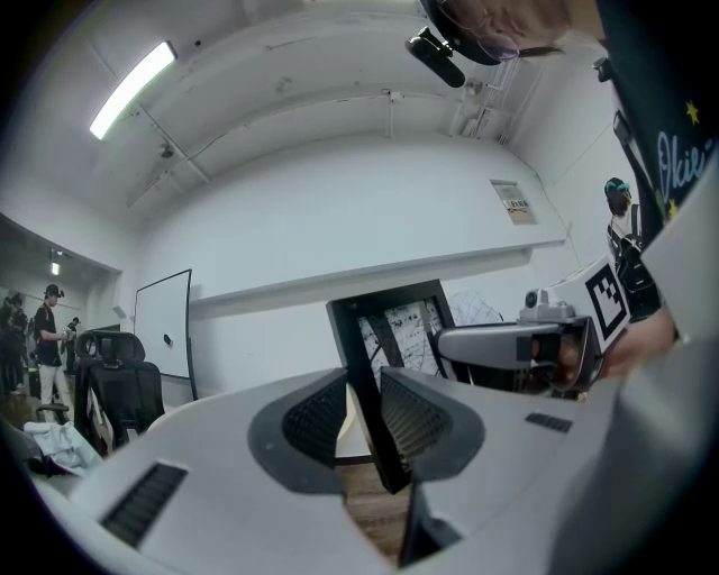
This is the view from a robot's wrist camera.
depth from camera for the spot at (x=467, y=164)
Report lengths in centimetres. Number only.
143.3

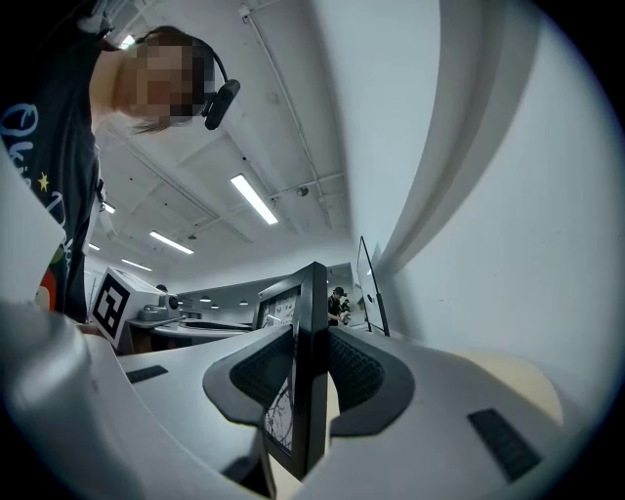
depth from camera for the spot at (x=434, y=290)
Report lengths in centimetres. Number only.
78.0

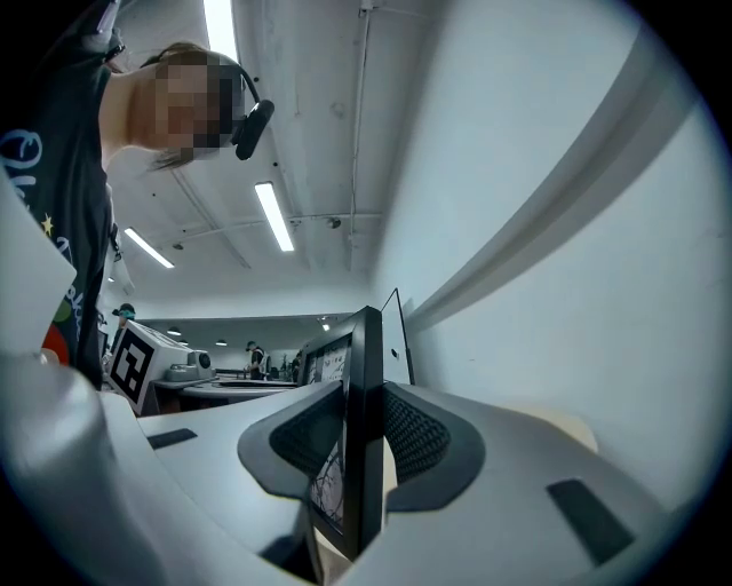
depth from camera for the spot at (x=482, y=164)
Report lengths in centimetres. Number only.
62.4

